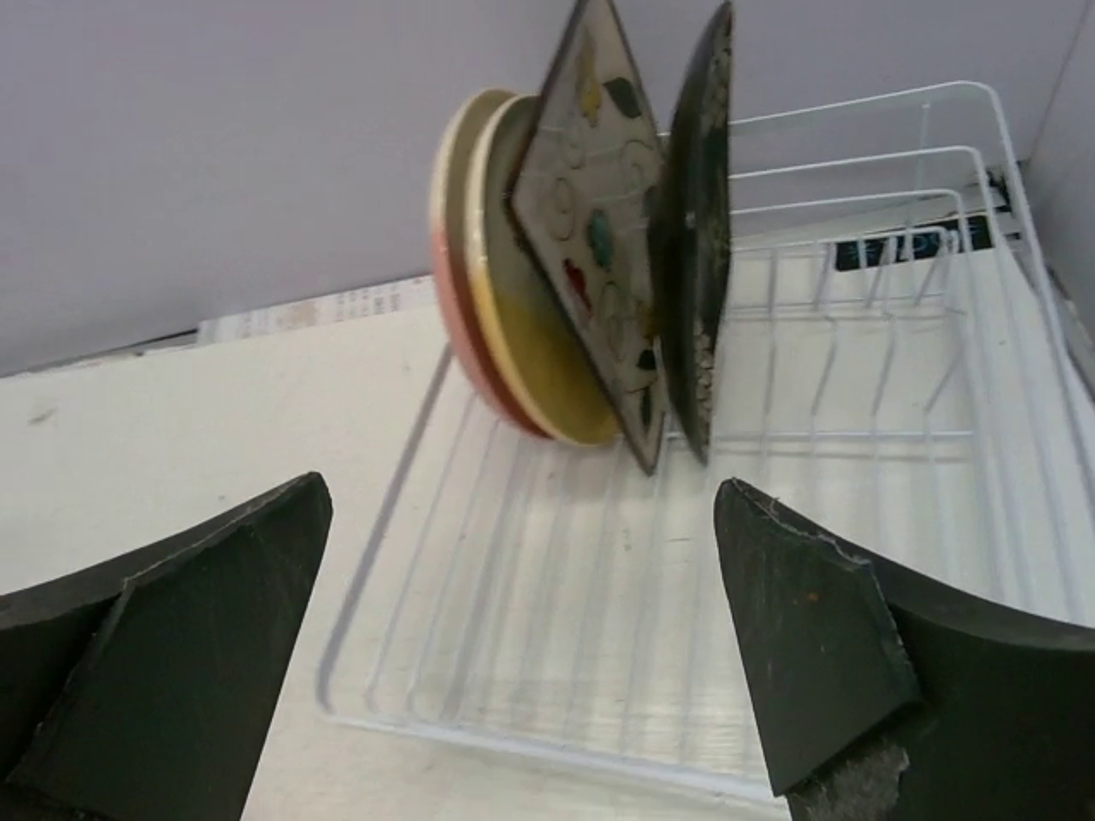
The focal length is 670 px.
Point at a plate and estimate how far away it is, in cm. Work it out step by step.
Pixel: (538, 358)
Opposite edges: (486, 125), (563, 440)
Apparent size = √((563 - 486)² + (440 - 125)²) = 324 px
Physical size ≈ 16.8 cm
Distance from the camera = focal length · physical size / apparent size = 670 · 16.8 / 324 = 34.7 cm
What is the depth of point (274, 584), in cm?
12.2
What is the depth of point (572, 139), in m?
0.342
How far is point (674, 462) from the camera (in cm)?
43.6
